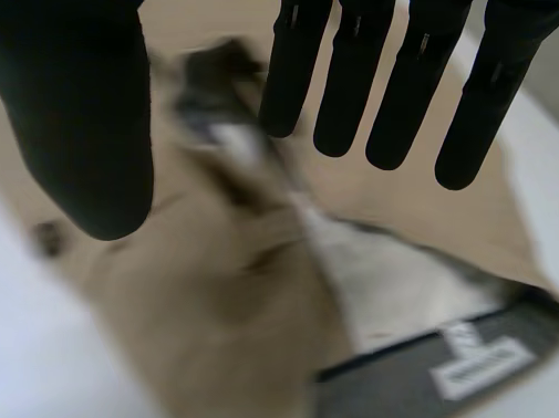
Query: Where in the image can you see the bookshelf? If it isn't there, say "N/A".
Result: N/A
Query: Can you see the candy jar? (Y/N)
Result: N
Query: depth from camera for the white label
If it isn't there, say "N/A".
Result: 25.2cm from the camera.
